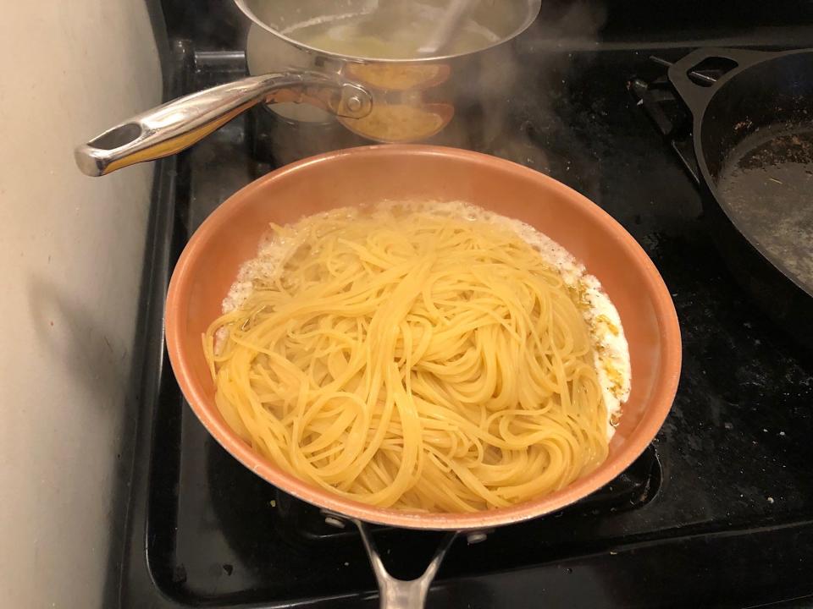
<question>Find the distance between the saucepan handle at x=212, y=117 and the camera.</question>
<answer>46.5 cm</answer>
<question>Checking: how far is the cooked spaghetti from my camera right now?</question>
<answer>47.3 cm</answer>
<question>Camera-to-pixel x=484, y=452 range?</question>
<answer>46.6 cm</answer>
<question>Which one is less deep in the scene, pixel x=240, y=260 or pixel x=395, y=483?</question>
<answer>pixel x=395, y=483</answer>
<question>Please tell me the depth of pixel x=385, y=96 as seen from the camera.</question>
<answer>57.0 cm</answer>
